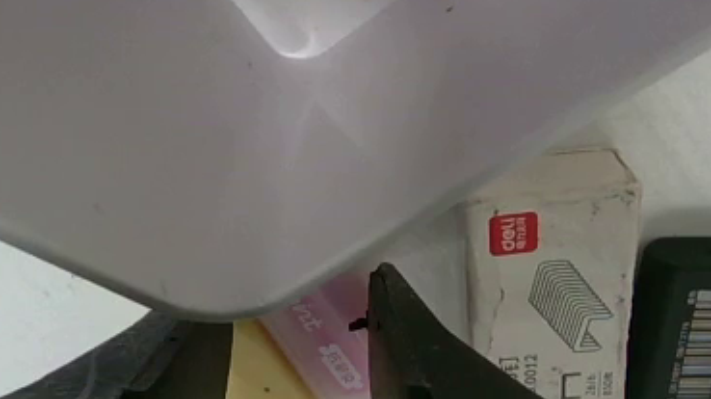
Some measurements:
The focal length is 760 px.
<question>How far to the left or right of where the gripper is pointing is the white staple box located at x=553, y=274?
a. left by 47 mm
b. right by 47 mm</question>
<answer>b</answer>
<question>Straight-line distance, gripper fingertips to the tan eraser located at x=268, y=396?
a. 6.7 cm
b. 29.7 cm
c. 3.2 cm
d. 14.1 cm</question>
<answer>c</answer>
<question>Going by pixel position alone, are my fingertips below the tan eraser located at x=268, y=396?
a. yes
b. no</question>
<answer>b</answer>
